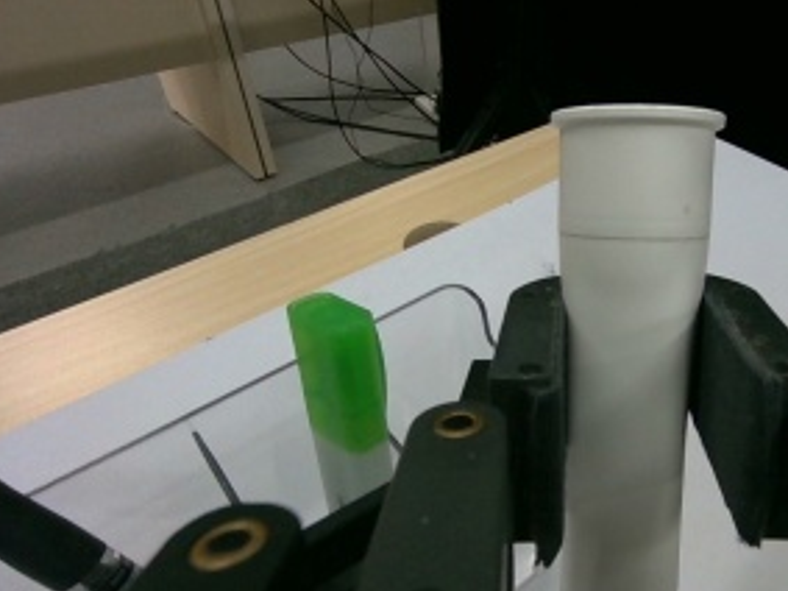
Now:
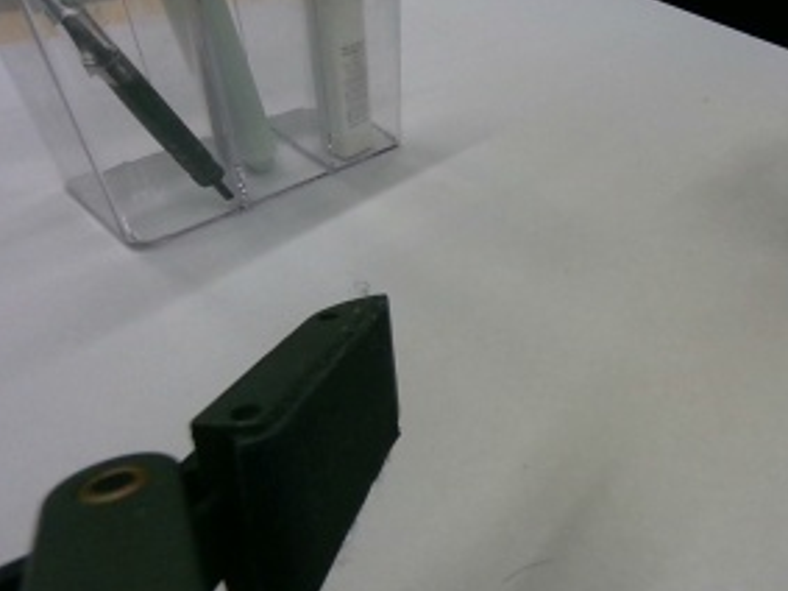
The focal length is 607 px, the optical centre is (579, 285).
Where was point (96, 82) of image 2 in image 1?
out of view
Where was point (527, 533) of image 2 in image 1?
out of view
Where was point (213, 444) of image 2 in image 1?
on the gripper
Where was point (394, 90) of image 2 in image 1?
hidden
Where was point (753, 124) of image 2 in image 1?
out of view
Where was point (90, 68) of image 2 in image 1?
out of view
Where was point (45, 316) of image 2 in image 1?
out of view
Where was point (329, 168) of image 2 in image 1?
out of view
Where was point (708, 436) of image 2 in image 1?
out of view
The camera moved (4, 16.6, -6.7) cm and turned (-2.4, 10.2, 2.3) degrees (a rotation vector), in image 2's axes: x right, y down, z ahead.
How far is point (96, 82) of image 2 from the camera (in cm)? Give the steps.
Match in image 1: out of view, so can't triangulate
Depth: about 18.1 cm
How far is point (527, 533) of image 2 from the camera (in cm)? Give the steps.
Match in image 1: out of view, so can't triangulate
Depth: about 16.7 cm
